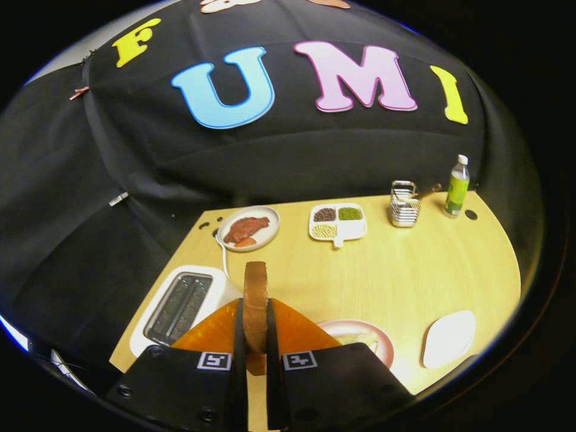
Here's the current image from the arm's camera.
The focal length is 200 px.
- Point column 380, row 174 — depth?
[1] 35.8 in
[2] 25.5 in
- 2
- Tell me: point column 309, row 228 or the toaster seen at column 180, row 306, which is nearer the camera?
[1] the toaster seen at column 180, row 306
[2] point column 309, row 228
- 1
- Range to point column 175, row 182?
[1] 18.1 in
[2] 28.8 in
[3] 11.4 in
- 2
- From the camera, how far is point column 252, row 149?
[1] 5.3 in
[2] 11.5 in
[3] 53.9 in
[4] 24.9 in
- 4
